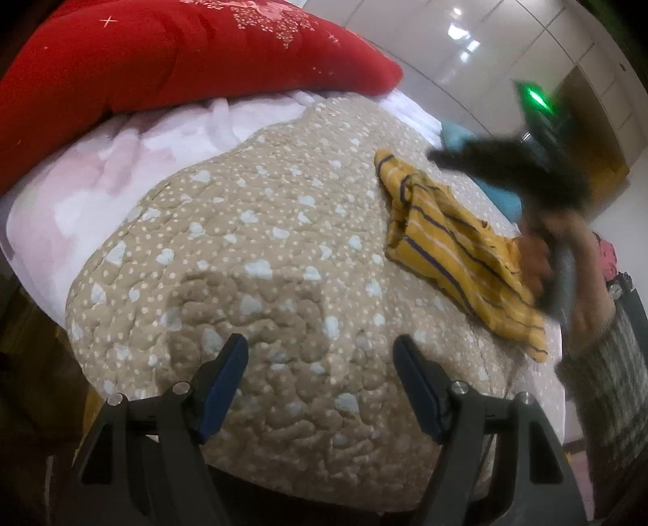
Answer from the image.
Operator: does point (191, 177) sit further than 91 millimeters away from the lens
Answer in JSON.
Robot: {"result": true}
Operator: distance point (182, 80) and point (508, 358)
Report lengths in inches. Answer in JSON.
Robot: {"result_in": 20.9}
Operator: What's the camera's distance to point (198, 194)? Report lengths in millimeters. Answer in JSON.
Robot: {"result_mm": 164}
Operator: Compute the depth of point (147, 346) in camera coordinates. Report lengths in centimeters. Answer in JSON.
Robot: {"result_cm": 10.7}
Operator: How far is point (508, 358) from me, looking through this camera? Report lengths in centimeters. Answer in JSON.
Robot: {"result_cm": 26.5}
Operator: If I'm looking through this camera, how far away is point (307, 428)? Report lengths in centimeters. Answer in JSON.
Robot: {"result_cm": 12.6}
